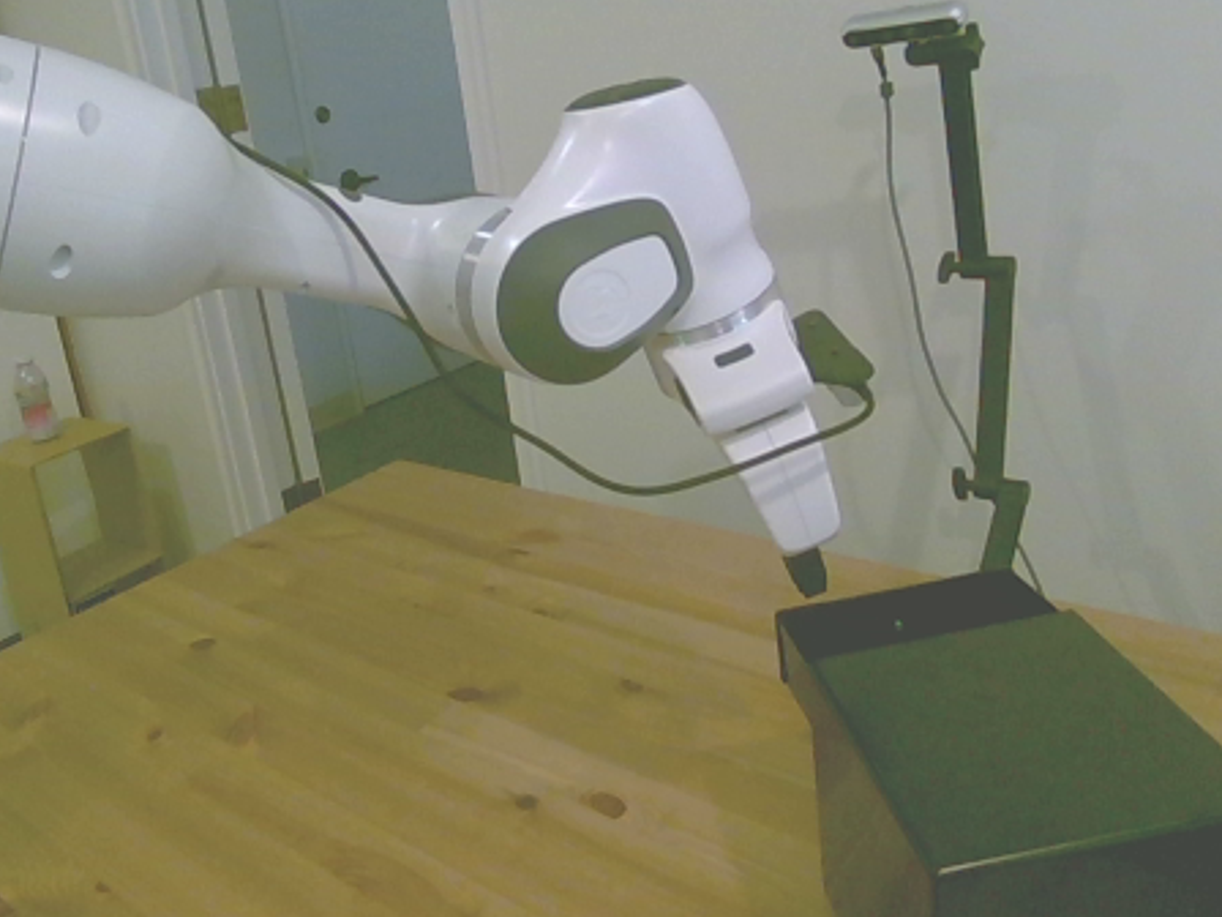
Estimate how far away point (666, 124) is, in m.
0.55
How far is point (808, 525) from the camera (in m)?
0.57
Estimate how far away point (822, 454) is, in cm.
56.0
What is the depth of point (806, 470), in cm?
56.1
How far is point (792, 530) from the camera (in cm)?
56.9
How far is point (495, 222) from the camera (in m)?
0.56
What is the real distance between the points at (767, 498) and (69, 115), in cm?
37.3
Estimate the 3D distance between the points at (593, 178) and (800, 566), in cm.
29.3
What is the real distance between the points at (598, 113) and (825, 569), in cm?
32.7
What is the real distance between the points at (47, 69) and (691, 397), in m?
0.34
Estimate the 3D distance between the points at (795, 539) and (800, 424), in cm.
6.3
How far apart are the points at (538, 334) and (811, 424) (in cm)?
15.3
